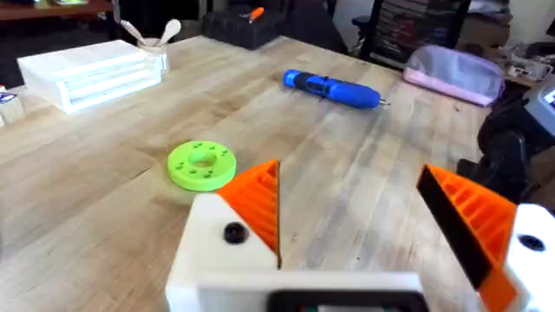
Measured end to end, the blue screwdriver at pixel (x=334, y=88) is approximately 250 millimetres.
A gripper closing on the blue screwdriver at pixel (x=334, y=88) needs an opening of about 43 millimetres.
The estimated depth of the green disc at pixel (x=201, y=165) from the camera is 438 millimetres.
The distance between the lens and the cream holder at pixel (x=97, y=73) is 547 millimetres.
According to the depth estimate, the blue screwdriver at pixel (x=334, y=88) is 660 millimetres from the camera.
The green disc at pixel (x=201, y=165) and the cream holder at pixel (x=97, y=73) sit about 281 millimetres from each other.
